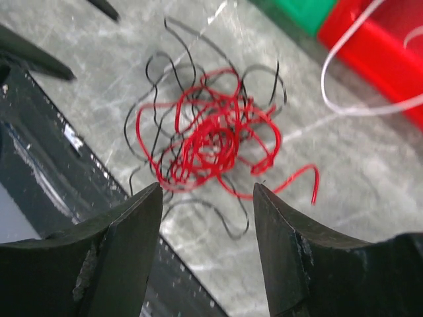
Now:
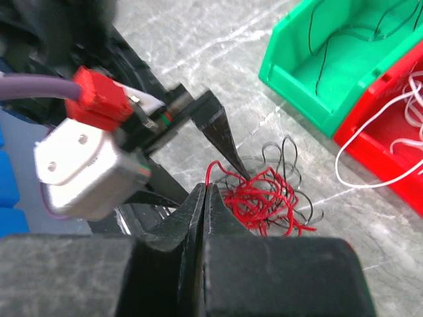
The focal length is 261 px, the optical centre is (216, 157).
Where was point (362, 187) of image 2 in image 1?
[355, 108]
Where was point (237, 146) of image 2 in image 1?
[178, 61]
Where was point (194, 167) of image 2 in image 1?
[122, 96]
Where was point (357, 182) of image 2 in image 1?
[348, 102]
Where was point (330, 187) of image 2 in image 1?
[310, 111]
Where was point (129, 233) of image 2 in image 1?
[54, 192]
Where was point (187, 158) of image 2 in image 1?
[111, 85]
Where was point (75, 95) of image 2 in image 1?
moved
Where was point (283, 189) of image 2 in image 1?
[246, 120]
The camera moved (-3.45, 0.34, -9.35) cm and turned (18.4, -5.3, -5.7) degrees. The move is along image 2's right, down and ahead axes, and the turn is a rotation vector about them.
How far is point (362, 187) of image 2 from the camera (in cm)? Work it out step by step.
In image 1: (355, 108)
Lens distortion: small
Without the rotation = (355, 108) rotated by (-18.4, 5.3, 5.7) degrees = (388, 208)
Shift in x = 388 - 362 = 26 px
Pixels from centre = 388 - 216 = 172 px
Depth = (focal length * move right - pixels from centre * move ahead) / shift = (261 * (-3.45) - 172 * (-9.35)) / 26 = (-900.45 - (-1608.2)) / 26 = 707.75 / 26 = 27.2 cm
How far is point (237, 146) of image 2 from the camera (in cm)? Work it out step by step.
In image 1: (178, 61)
Lens distortion: small
Without the rotation = (178, 61) rotated by (-18.4, 5.3, 5.7) degrees = (209, 147)
Shift in x = 209 - 237 = -28 px
Pixels from centre = 209 - 216 = -7 px
Depth = (focal length * move right - pixels from centre * move ahead) / shift = (261 * (-3.45) - (-7) * (-9.35)) / (-28) = (-900.45 - 65.45) / (-28) = -965.9 / (-28) = 34.5 cm
